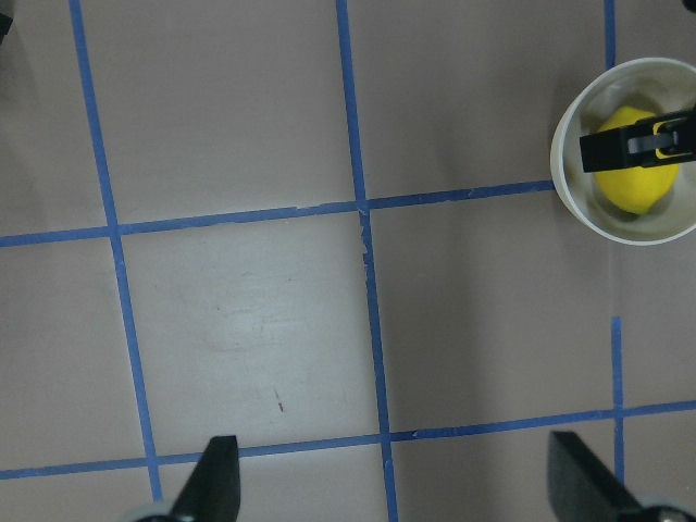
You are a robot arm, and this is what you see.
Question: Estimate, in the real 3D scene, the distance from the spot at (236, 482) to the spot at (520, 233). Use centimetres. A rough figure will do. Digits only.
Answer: 42

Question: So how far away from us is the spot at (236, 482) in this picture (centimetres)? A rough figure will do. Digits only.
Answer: 14

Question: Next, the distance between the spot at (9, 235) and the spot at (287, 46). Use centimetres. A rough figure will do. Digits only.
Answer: 32

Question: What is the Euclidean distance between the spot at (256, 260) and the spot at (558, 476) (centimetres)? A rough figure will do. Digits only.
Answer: 40

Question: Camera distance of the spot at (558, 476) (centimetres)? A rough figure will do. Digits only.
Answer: 13

